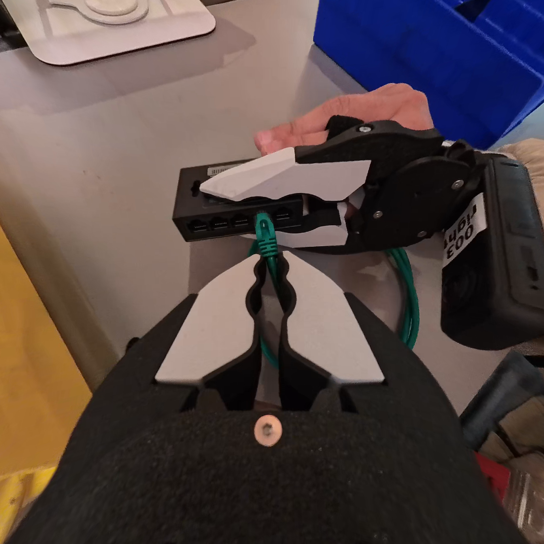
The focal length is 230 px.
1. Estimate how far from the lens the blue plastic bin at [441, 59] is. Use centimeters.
That's 23.8 centimeters.
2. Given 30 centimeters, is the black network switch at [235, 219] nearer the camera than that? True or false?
True
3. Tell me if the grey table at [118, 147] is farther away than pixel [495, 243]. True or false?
True
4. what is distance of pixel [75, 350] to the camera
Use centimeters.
That's 17.5 centimeters.
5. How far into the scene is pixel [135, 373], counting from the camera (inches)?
Depth: 2.5 inches.
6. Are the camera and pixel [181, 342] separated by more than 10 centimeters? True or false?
False
